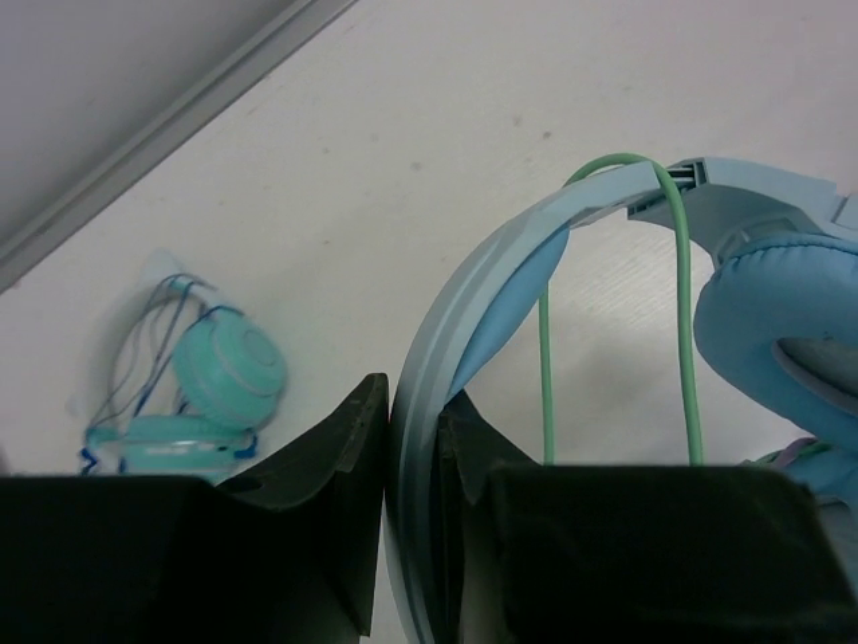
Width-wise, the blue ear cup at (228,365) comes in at 8.7 cm.
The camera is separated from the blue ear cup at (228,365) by 37.4 cm.
